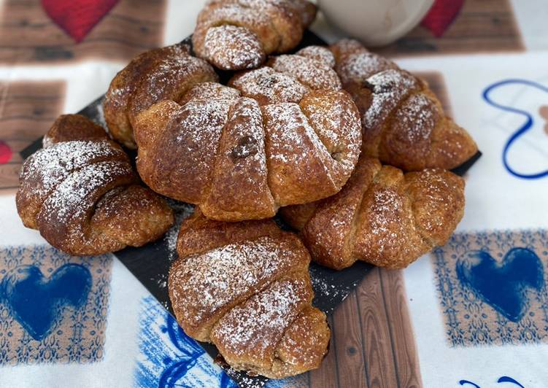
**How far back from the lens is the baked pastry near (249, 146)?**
42.8 cm

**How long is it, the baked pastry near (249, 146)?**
11.5 cm

